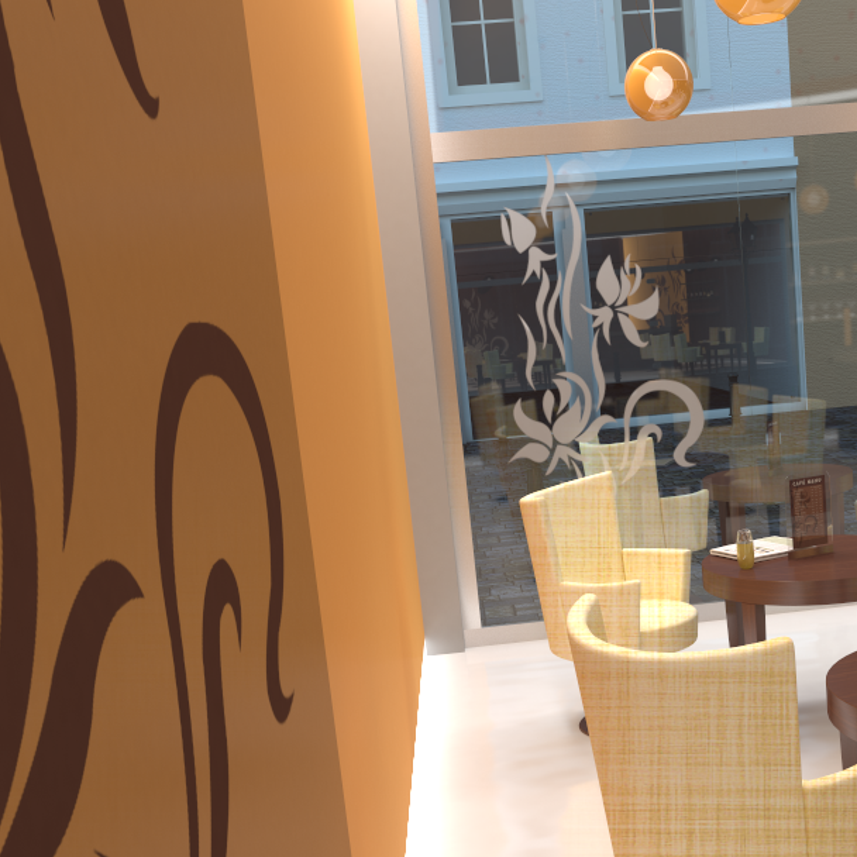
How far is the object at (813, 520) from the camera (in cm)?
494.0
